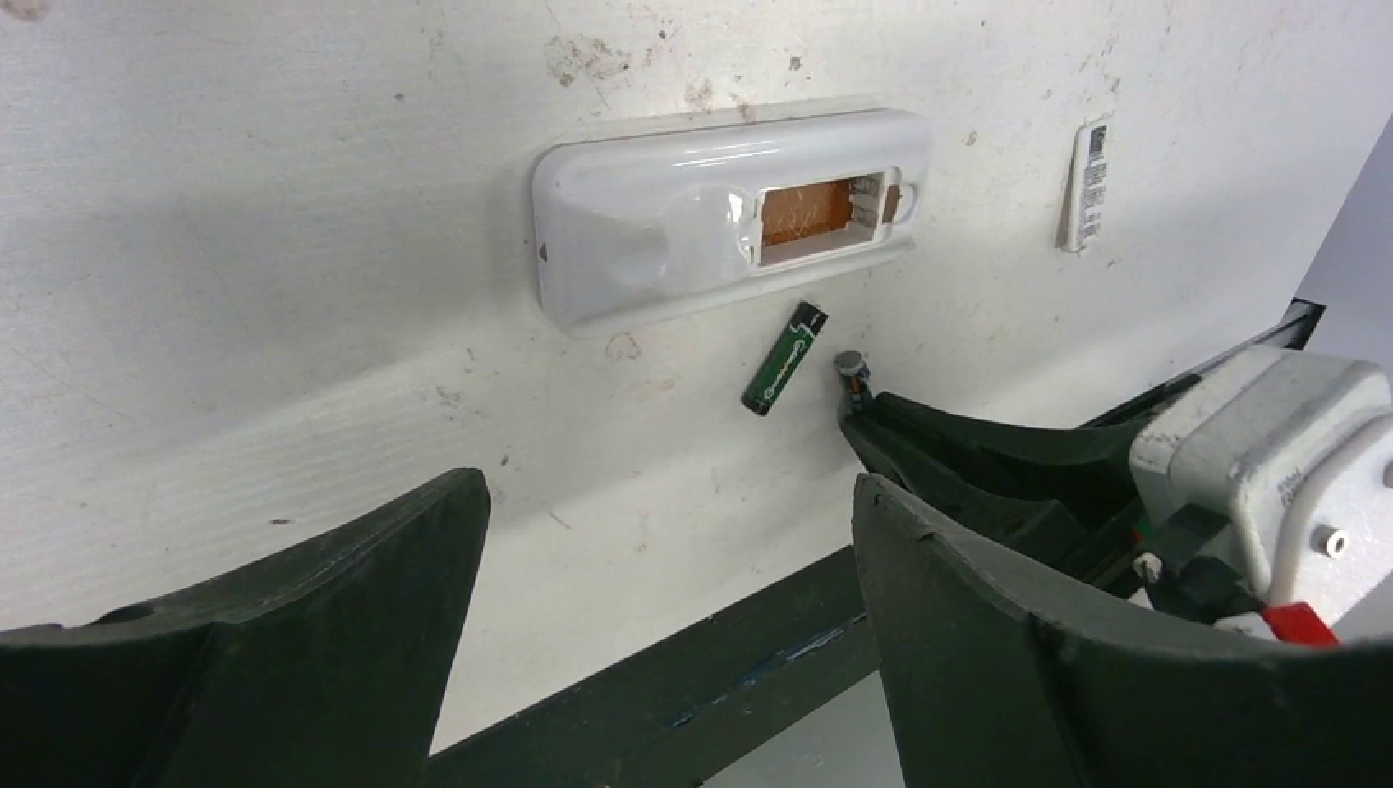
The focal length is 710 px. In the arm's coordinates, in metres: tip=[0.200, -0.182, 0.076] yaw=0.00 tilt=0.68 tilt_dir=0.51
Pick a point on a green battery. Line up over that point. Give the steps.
Green battery: at (810, 319)
Going straight down, the gripper lands at: (531, 349)
Offset right in the image ≈ 0.099 m
Offset up in the image ≈ -0.015 m, ignoring height (the point only appears above the landing spot because of the viewpoint)
Image right, in the arm's axes = (cos(yaw), sin(yaw)) = (cos(0.00), sin(0.00)) = (1.000, 0.000)
Image up, in the arm's axes = (-sin(yaw), cos(yaw)) = (0.000, 1.000)
Move = offset right × image right + offset up × image up = 0.099 × (1.000, 0.000) + (-0.015) × (0.000, 1.000) = (0.099, -0.015) m
Target = tip + move = (0.200, -0.182) + (0.099, -0.015) = (0.299, -0.197) m
Length of the move = √(0.099² + (-0.015)²) = 0.100 m
Lined up already (within 0.02 m)? 0.100 ≥ 0.02, so no
